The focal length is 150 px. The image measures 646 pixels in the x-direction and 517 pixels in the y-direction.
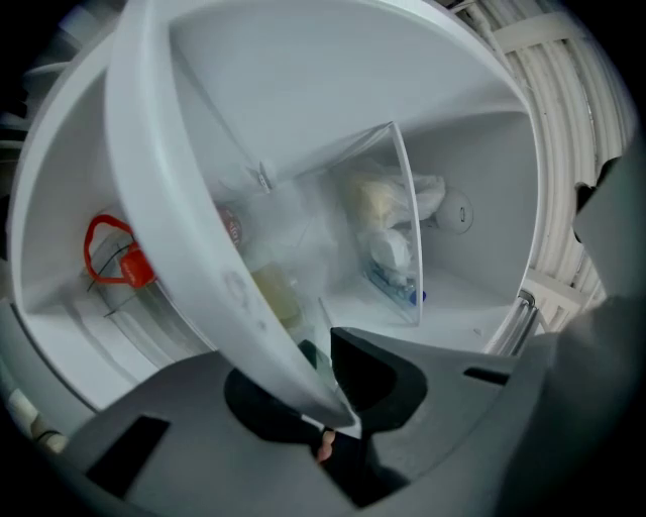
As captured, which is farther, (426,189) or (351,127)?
(426,189)

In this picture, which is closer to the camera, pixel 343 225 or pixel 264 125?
pixel 264 125

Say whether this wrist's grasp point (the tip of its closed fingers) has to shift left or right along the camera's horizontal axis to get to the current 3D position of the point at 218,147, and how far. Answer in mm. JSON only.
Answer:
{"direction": "left", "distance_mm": 100}

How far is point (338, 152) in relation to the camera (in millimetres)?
280

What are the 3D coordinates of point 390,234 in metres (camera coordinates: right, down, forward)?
(0.146, -0.049, 0.322)

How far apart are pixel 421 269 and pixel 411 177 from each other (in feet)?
0.525

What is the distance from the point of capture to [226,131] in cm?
8.5

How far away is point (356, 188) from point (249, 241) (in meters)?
0.327

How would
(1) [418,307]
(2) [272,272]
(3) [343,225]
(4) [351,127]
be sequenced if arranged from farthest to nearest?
(3) [343,225], (1) [418,307], (2) [272,272], (4) [351,127]

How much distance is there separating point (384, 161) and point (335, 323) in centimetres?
48.0

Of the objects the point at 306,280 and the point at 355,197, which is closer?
the point at 355,197

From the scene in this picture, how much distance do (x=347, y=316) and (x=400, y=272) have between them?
0.643ft

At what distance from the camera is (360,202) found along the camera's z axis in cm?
36.3

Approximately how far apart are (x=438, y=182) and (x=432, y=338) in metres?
0.357

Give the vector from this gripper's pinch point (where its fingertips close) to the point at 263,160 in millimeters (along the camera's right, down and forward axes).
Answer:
(-89, -185, 69)

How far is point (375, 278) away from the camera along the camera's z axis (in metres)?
0.472

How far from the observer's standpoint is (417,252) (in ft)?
0.791

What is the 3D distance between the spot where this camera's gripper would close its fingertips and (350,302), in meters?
0.380

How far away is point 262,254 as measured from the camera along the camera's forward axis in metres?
0.439

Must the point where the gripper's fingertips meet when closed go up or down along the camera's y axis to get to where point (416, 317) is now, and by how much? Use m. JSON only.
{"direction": "down", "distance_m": 0.090}

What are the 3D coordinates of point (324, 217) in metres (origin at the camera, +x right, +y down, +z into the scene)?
(0.001, -0.120, 0.459)

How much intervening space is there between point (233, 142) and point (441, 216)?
0.468 m

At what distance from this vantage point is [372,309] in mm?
416

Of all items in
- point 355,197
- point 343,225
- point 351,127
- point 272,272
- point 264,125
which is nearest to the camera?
point 264,125

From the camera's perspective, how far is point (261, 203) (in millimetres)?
393

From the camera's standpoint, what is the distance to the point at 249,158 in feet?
0.502

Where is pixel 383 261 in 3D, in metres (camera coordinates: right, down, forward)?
(0.152, 0.011, 0.380)
